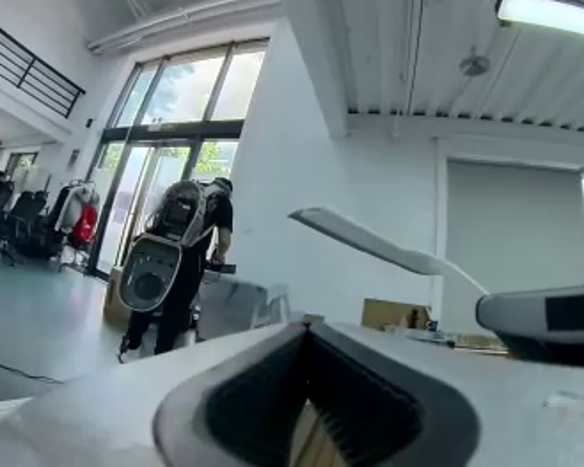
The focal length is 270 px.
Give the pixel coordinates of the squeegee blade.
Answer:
[371, 245]

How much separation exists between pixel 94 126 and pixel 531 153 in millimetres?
6605

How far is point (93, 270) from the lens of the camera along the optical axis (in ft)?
12.400

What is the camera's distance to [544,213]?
6.867ft

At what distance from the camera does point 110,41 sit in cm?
403.6

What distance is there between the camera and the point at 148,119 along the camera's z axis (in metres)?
4.002

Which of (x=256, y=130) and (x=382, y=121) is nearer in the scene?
(x=382, y=121)

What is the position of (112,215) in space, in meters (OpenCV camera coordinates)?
(-2.914, -0.199, 3.886)

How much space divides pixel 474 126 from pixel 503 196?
0.764 metres

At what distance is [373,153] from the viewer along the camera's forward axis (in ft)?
8.372

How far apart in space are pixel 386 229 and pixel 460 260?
30.73 inches

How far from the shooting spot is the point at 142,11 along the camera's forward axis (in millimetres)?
3653

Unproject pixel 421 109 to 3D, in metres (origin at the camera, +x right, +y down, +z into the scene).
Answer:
(1.290, -1.192, 2.260)

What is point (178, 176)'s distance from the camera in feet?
11.902

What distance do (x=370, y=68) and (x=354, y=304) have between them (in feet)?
6.832

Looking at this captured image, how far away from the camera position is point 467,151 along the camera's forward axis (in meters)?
2.268

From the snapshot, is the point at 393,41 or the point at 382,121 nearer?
the point at 393,41

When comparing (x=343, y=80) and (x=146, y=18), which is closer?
(x=343, y=80)
